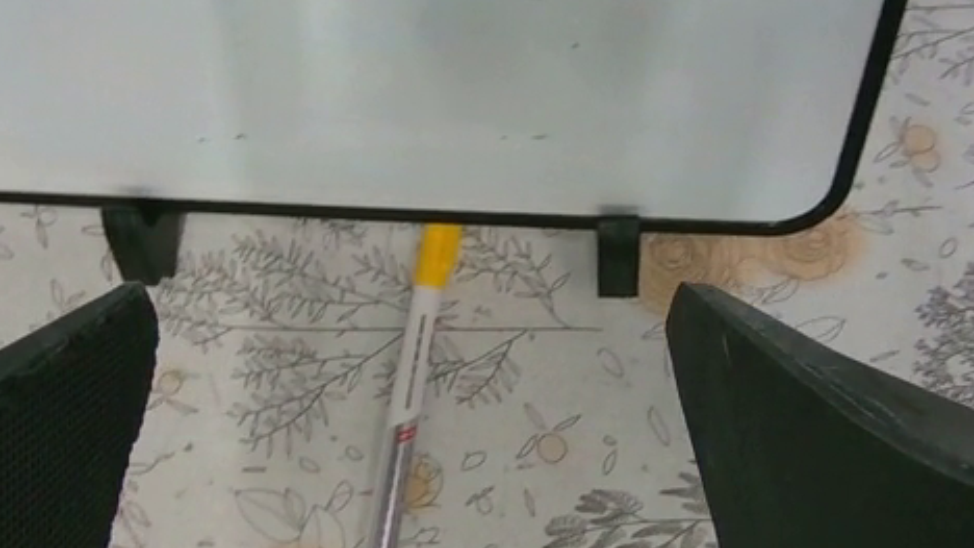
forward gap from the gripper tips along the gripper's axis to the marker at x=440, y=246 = 9.9 cm
